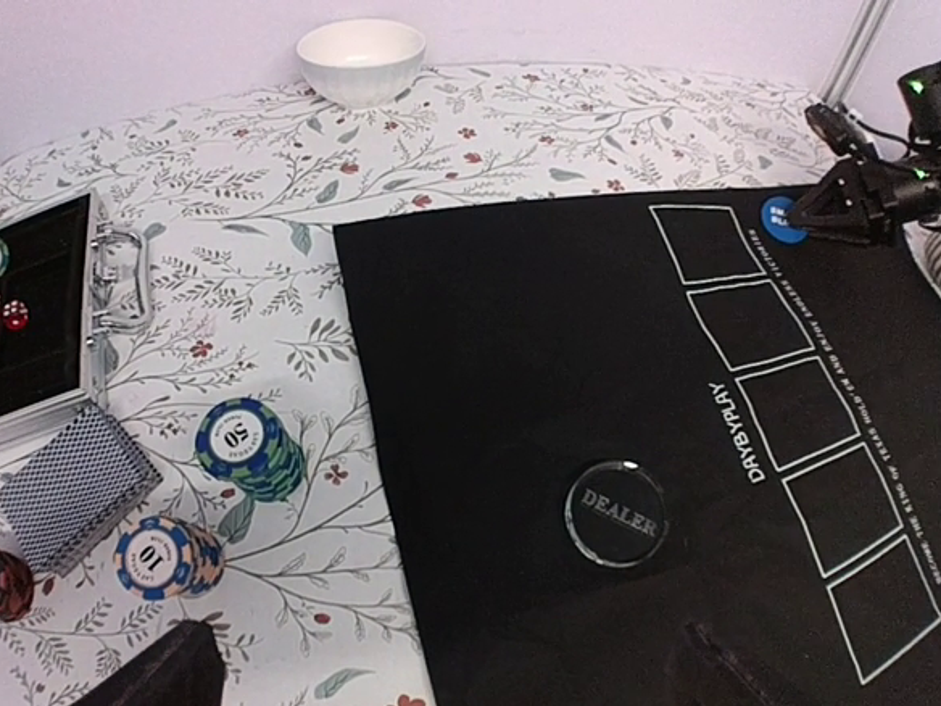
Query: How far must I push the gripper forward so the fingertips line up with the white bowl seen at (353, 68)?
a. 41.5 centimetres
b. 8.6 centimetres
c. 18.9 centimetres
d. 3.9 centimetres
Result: a. 41.5 centimetres
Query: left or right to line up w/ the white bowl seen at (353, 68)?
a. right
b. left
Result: b. left
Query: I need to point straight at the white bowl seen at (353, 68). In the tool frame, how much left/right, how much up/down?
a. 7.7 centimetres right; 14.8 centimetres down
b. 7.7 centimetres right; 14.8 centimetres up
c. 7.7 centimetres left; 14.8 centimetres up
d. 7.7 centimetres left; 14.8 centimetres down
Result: c. 7.7 centimetres left; 14.8 centimetres up
